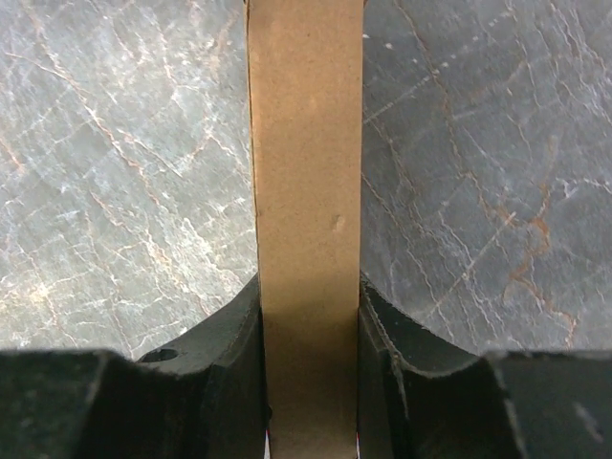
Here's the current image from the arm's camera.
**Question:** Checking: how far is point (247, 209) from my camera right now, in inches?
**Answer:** Maybe 7.7 inches.

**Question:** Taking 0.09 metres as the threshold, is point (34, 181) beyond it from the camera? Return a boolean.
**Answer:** True

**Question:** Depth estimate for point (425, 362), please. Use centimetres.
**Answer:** Around 6.8 centimetres.

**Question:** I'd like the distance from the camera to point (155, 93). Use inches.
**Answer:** About 7.4 inches.

